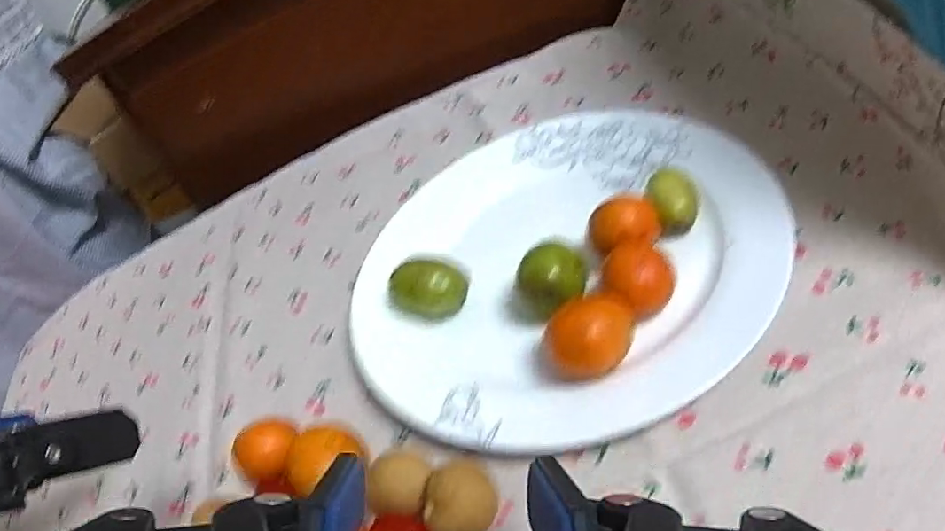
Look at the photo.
Q1. If this photo were mirrored left-to-right, would the small orange at (x=628, y=216) then appear to the left of the green fruit at (x=432, y=289)?
A1. yes

Q2. To keep the small orange at (x=628, y=216) from colliding with the green fruit at (x=432, y=289), which sideways direction in the image should it not be moved, right or left?
A2. left

